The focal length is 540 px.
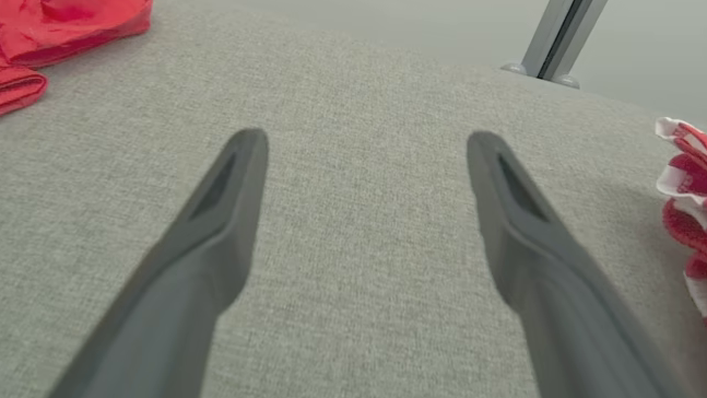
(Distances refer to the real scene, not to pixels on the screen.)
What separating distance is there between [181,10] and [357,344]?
27.4cm

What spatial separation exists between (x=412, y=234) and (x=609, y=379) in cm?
17.8

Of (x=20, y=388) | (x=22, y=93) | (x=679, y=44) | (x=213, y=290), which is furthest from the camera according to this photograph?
(x=679, y=44)

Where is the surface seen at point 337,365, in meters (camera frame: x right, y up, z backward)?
(-0.005, -0.056, -0.192)

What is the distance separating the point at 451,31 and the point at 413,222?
1.633 ft

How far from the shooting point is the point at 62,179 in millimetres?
228

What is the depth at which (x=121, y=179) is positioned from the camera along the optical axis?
23.3 centimetres

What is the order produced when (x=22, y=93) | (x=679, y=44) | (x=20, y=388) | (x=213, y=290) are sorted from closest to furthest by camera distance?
(x=213, y=290), (x=20, y=388), (x=22, y=93), (x=679, y=44)

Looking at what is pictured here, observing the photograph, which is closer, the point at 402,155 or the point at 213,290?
the point at 213,290

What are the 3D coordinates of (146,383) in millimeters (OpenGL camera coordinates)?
(-23, -20, -64)

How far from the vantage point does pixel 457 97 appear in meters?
0.342

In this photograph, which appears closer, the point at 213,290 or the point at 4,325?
the point at 213,290

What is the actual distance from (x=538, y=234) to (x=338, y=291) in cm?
14.1

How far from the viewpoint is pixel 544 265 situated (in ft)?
0.244

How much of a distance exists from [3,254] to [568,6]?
0.649m

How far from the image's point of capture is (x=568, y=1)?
2.077ft

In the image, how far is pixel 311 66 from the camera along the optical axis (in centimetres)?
33.6

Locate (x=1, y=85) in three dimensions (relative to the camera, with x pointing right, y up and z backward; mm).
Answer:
(-163, 52, -249)

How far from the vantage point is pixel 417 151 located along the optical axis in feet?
0.931

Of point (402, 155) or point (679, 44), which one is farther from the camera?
point (679, 44)

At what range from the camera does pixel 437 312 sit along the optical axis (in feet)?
0.701

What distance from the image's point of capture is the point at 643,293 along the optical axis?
239 mm

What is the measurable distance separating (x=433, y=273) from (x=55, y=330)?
0.136m
